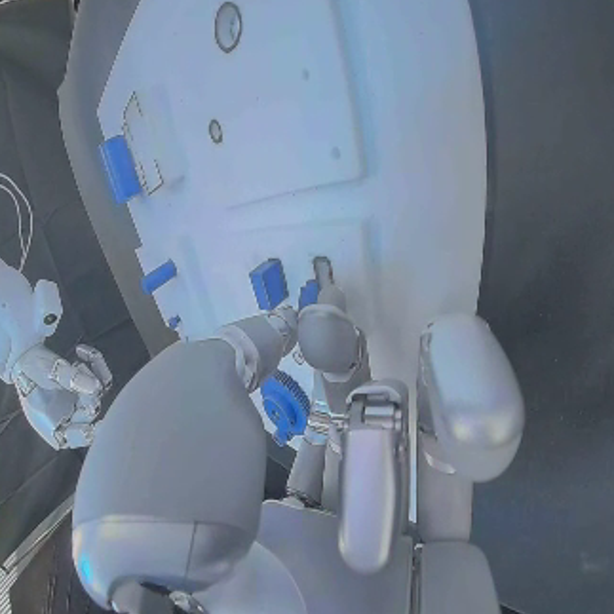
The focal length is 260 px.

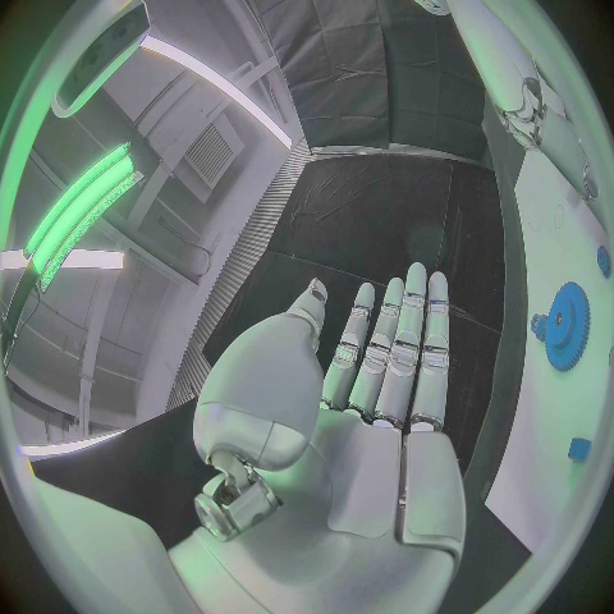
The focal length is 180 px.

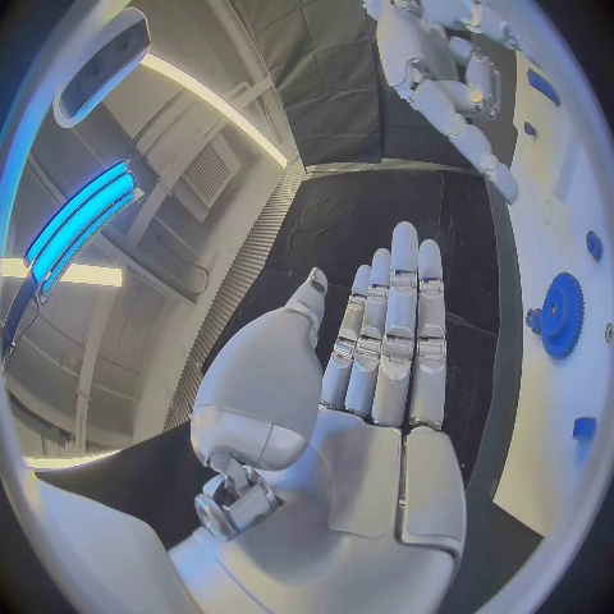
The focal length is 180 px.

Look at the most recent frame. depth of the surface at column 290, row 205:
1.340 m
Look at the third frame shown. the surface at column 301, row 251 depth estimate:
1.048 m
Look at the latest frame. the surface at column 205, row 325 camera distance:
1.294 m
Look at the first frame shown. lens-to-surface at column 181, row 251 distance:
0.230 m
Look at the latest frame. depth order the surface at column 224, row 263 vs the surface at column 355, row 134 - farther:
the surface at column 224, row 263
